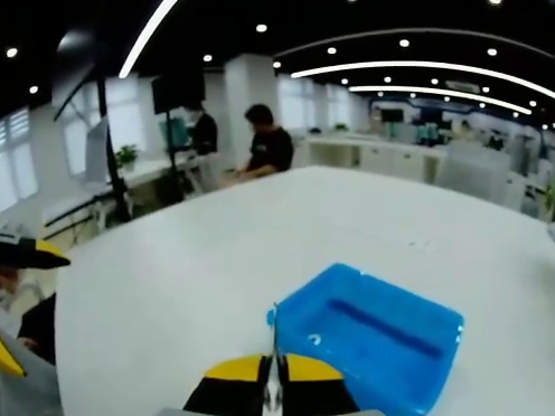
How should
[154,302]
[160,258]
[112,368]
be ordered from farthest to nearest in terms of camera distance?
[160,258] > [154,302] > [112,368]

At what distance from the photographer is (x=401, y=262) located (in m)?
0.356

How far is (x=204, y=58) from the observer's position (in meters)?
3.560

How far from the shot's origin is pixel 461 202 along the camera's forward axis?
0.619m

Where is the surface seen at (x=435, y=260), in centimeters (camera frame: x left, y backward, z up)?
(-28.6, -35.0, -8.4)

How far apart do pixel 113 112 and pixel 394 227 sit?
14.600 ft

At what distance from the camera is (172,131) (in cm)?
159.1

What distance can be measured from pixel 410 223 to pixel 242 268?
1.304 feet

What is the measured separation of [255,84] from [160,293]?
3.633 m

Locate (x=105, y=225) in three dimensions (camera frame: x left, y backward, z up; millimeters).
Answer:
(1438, -1609, -101)

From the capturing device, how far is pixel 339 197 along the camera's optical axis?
69.3 cm

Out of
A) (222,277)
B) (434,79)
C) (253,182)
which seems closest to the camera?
(222,277)

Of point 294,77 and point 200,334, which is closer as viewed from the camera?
point 200,334

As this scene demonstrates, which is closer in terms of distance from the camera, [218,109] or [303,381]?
[303,381]

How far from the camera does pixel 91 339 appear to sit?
8.39 inches

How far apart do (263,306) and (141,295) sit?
0.654 ft

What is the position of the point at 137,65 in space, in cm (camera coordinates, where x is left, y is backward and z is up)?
(241.6, -309.4, 262.9)

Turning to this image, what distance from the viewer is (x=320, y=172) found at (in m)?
1.039

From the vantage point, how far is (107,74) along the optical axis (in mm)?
2892

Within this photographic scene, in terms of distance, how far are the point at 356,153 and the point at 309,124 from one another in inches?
78.85

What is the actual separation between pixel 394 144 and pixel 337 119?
3413 mm

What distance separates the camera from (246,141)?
12.062 feet

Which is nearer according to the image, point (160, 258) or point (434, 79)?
point (160, 258)
